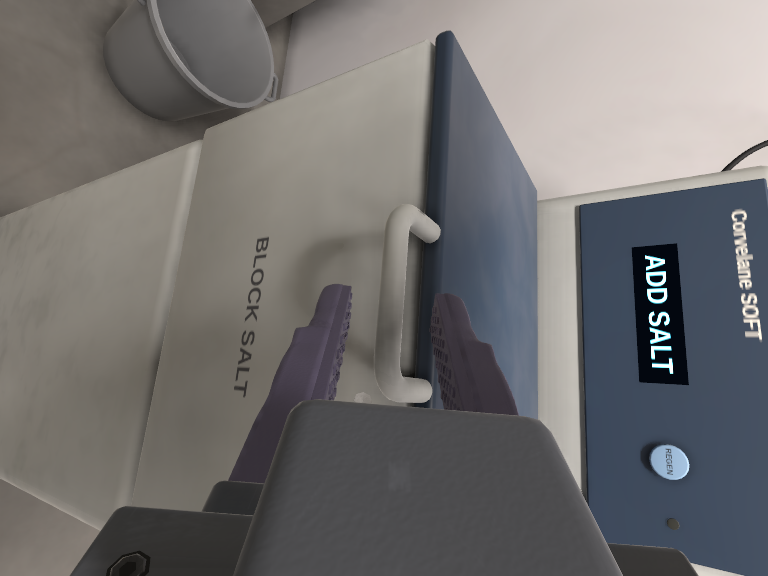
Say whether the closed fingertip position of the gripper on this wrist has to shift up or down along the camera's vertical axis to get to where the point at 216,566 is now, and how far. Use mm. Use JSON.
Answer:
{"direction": "down", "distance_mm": 27}

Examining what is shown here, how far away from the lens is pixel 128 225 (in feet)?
1.306

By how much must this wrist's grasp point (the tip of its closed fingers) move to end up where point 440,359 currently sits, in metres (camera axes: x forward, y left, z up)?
(-0.029, -0.016, -0.016)

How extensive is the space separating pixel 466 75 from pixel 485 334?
16.2 cm

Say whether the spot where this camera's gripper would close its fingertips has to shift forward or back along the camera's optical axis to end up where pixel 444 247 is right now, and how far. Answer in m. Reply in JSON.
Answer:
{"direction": "forward", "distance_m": 0.048}

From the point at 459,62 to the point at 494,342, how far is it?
17.6 centimetres

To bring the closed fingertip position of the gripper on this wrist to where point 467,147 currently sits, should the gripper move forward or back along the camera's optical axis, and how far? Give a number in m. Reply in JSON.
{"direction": "forward", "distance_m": 0.085}

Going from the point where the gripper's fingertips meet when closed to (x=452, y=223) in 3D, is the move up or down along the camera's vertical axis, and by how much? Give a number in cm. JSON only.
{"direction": "up", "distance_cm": 4.3}

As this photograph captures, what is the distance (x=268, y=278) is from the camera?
0.904ft

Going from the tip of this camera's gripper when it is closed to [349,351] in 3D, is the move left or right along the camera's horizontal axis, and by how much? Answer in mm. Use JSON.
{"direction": "left", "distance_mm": 22}

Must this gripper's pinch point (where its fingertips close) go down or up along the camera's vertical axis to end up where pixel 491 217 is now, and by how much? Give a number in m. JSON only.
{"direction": "up", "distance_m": 0.057}

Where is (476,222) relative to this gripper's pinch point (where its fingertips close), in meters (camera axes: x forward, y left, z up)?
(0.092, -0.055, 0.049)

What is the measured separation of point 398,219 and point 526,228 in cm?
22.8

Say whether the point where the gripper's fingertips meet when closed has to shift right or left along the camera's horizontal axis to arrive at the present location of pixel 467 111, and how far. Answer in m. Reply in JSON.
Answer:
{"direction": "right", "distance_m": 0.048}

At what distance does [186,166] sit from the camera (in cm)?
36.8

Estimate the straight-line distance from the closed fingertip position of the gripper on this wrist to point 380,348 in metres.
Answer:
0.017

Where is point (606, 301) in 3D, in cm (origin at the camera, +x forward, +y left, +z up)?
(38.0, -20.3, -1.2)

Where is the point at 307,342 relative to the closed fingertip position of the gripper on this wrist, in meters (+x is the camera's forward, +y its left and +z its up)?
(-0.047, 0.025, -0.008)

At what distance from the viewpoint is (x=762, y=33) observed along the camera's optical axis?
0.592 meters

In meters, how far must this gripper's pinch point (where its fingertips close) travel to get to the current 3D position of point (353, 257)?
0.080
